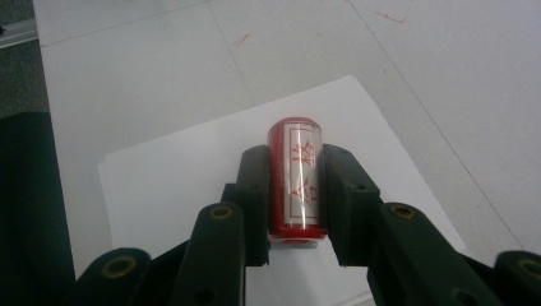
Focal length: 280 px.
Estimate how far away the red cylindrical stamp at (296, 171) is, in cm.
9.6
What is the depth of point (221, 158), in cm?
14.3
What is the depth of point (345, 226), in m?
0.076
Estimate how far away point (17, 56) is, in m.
0.887
